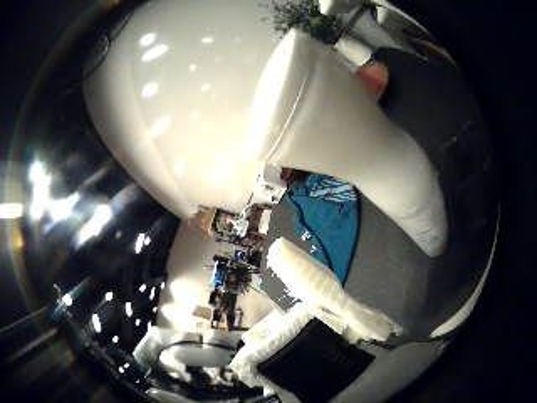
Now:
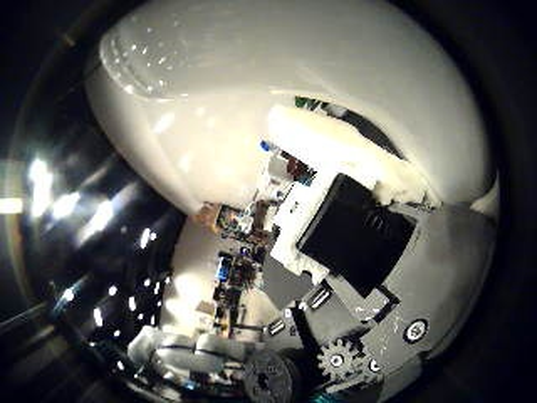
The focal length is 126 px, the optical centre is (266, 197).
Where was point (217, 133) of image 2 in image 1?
[213, 140]
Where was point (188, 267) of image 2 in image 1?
[183, 272]
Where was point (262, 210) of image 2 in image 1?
[257, 214]
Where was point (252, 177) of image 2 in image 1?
[247, 181]
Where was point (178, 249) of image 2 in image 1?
[172, 253]
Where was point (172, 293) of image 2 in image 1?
[167, 298]
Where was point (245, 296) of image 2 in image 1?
[242, 299]
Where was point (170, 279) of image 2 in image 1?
[165, 284]
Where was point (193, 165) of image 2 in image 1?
[189, 170]
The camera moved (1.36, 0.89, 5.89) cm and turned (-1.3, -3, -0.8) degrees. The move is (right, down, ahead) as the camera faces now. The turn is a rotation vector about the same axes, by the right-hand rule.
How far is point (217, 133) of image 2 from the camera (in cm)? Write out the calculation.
Match in image 1: (213, 140)
Lens distortion: too large to triangulate
Depth ≈ 99.2 cm
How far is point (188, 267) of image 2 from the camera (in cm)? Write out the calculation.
Match in image 1: (183, 272)
Lens distortion: too large to triangulate
Depth ≈ 463.0 cm
